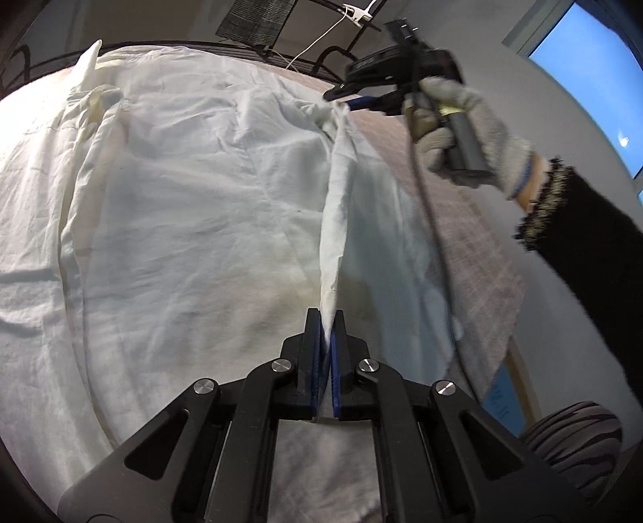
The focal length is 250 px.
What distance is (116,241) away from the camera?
10.2 centimetres

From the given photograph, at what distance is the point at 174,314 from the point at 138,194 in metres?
0.08

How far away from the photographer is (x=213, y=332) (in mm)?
109

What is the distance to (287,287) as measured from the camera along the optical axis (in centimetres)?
14.2

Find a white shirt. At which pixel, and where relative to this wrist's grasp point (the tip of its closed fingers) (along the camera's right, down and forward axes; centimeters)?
(181,200), offset (-9.0, -7.1, 0.6)

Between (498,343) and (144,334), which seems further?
(498,343)

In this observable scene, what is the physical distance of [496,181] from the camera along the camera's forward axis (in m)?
0.22

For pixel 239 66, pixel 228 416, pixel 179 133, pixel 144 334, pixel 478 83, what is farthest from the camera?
pixel 478 83

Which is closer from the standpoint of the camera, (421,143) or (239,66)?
(421,143)

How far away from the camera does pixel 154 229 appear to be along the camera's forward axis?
119 mm

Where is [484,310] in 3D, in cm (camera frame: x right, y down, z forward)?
(20.0, 6.6, 25.6)

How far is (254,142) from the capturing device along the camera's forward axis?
0.645 feet

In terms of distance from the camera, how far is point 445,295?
22.2 centimetres

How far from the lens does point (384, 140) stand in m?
0.42

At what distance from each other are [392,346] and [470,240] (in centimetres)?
29.8

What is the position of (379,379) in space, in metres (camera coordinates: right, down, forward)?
(0.019, 0.040, 0.073)

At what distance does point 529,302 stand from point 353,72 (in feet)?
3.50

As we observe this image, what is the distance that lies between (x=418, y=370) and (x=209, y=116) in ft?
0.93
